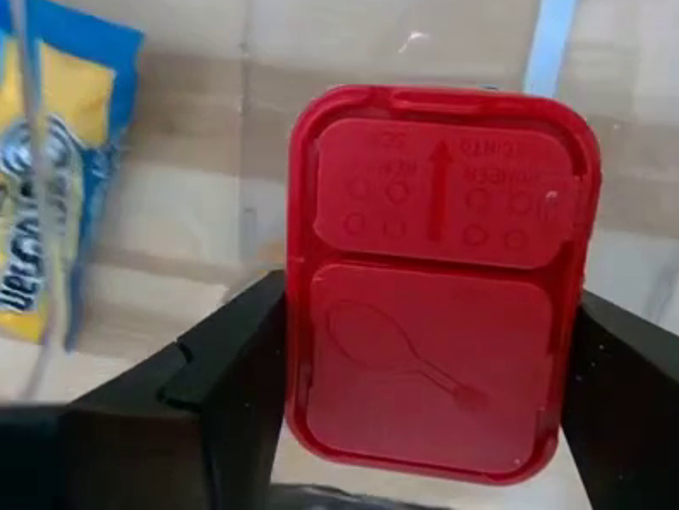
how far left right up down to get on the small red box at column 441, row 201
Tell me briefly.
=> Move 0.1 cm to the right and 2.6 cm up.
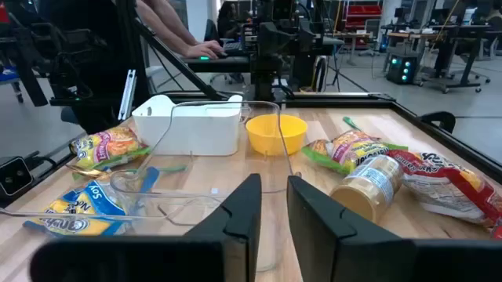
how far left right up down to get on the packet at column 453, row 193
Tell me briefly.
=> Move 22.2 cm to the right and 10.1 cm down.
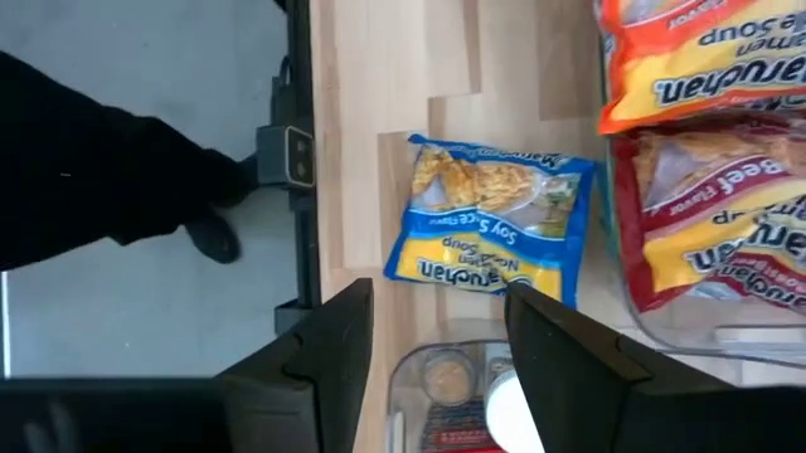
how far left right up down to get on the orange pack at column 703, row 54
Tell me briefly.
=> Move 13.0 cm to the right and 6.5 cm up.
